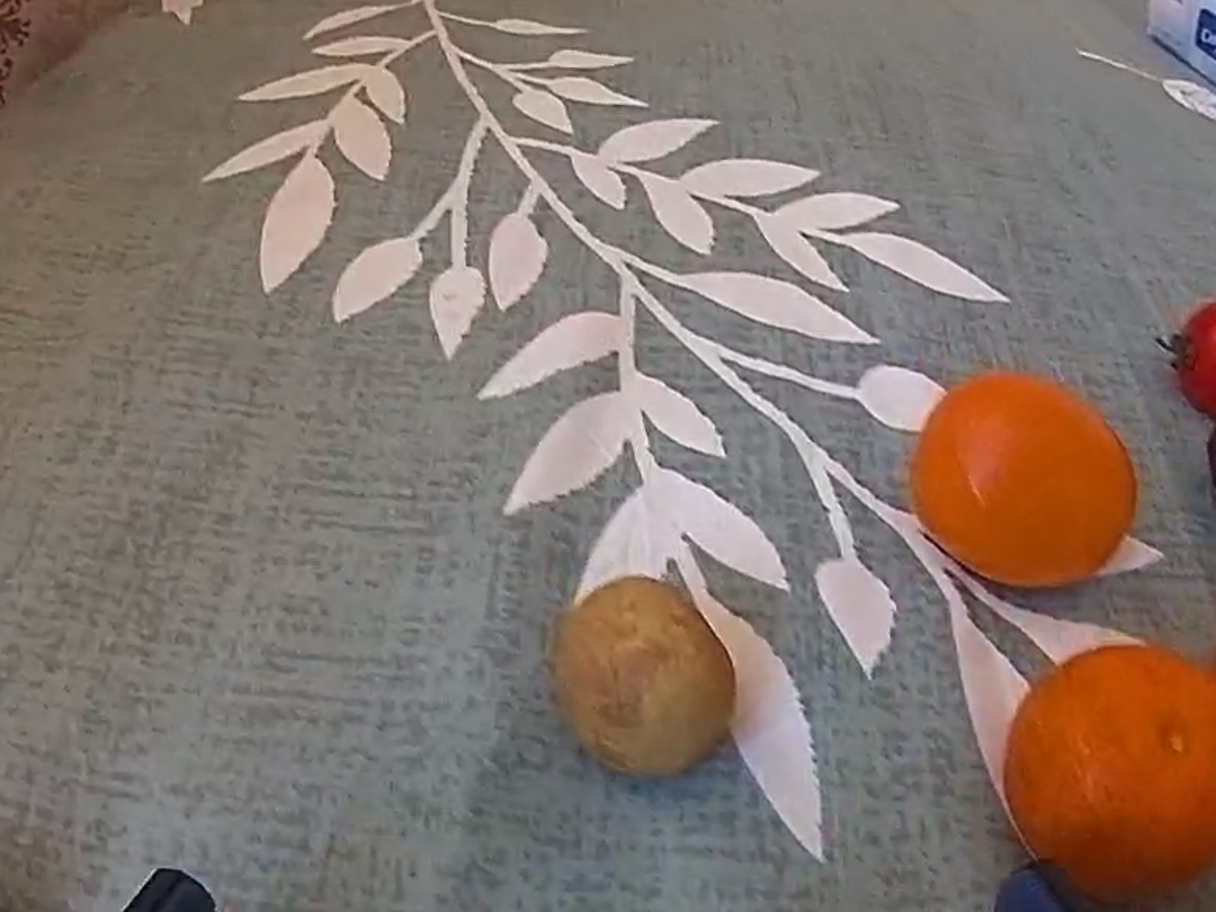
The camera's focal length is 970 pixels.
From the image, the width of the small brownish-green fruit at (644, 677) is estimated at 2.4 centimeters.
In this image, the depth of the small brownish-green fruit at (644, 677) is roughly 12.9 centimeters.
